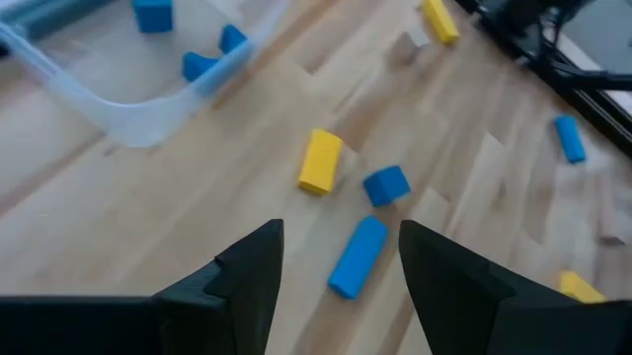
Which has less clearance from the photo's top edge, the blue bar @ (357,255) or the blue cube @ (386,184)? the blue cube
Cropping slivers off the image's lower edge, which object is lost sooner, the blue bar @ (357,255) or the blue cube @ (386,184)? the blue bar
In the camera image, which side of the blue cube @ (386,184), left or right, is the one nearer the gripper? left
